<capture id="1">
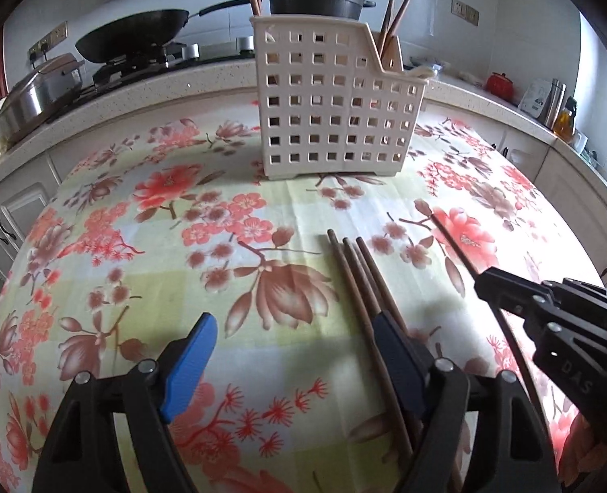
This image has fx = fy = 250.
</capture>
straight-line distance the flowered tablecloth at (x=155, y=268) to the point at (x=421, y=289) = 18.5 centimetres
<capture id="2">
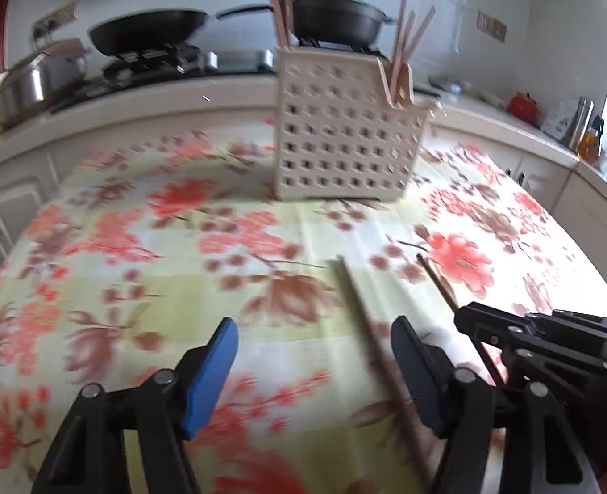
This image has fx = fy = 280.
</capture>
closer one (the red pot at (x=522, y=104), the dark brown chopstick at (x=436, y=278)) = the dark brown chopstick
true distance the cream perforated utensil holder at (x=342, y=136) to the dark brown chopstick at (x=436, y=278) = 14.9 centimetres
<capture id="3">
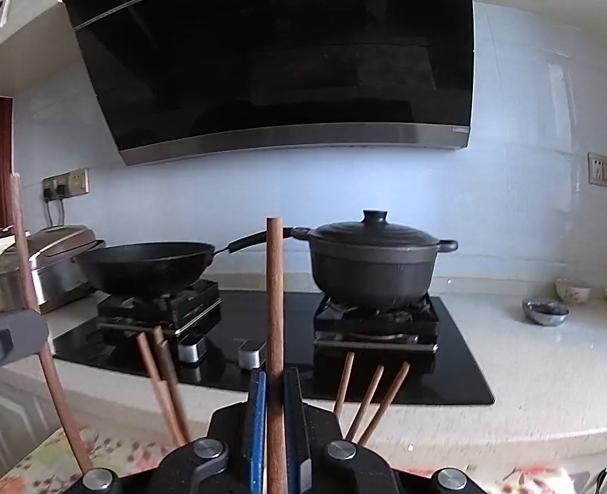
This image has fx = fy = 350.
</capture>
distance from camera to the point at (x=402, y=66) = 66.1 centimetres
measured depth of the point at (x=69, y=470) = 35.1 centimetres
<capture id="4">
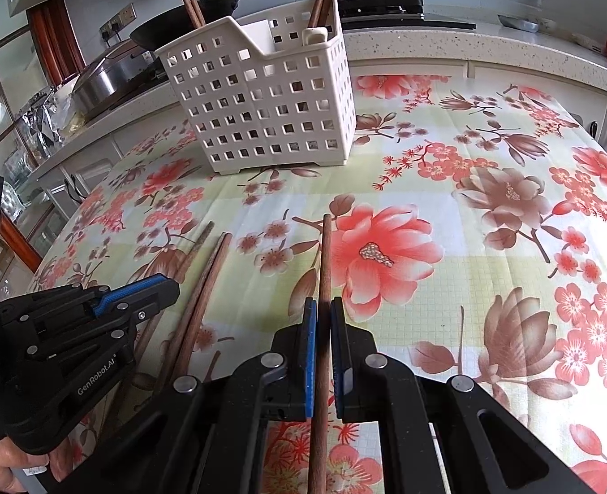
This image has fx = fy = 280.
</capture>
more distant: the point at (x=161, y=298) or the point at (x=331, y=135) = the point at (x=331, y=135)
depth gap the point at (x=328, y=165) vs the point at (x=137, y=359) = 8.6 centimetres
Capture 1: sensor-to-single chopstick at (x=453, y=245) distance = 18.0 centimetres
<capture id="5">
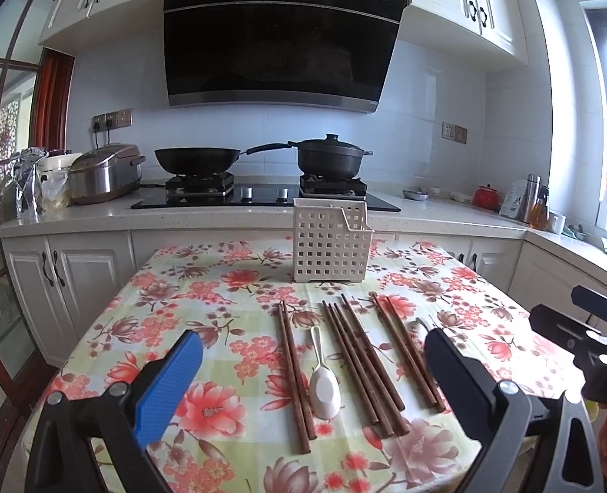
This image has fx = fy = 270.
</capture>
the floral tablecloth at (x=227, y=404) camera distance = 23.9 centimetres
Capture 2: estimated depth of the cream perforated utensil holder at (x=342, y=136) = 23.4 centimetres
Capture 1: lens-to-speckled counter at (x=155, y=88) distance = 25.7 centimetres
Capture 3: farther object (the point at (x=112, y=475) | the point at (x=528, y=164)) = the point at (x=528, y=164)
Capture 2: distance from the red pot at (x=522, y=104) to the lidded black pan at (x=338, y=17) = 88.6 centimetres
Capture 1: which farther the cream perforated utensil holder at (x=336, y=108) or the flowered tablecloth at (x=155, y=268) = the cream perforated utensil holder
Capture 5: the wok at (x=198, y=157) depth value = 74.6 centimetres
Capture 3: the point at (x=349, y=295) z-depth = 56.5 centimetres
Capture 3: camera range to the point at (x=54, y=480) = 32.5 centimetres
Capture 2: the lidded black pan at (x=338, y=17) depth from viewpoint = 43.4 centimetres
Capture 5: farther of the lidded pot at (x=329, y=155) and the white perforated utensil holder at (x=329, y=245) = the lidded pot
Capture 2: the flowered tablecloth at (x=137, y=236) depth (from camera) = 22.4 centimetres
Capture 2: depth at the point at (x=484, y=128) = 41.4 centimetres
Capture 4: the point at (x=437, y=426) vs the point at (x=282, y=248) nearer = the point at (x=437, y=426)
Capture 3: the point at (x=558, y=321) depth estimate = 60.9 centimetres
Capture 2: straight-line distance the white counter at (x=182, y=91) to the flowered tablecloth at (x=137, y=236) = 23.7 centimetres
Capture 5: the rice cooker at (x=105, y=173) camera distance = 76.0 centimetres
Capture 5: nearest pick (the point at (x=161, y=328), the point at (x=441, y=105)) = the point at (x=161, y=328)
